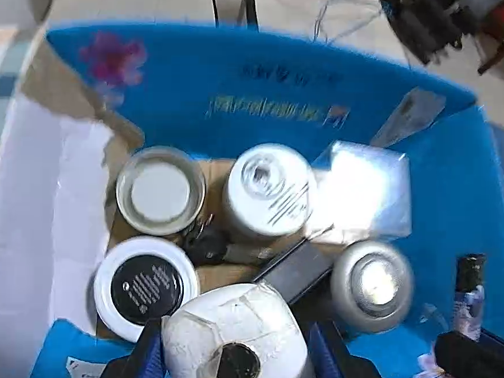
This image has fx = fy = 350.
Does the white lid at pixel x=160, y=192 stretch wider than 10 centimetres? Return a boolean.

False

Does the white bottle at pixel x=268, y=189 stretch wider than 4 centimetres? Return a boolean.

True

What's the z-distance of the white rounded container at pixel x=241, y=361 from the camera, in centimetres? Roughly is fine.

10 centimetres.

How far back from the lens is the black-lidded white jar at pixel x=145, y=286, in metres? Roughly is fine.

0.23 metres.

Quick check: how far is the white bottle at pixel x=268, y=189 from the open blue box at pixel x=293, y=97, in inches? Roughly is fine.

3 inches.

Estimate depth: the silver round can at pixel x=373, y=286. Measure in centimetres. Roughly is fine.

23 centimetres.

